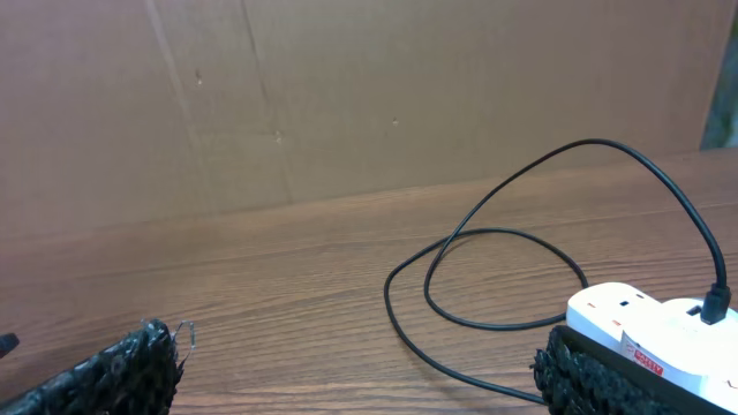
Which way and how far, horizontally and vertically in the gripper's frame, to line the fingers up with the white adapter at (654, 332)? right 18.8 centimetres and down 10.5 centimetres
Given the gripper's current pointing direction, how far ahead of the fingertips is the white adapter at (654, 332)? 11.6 centimetres
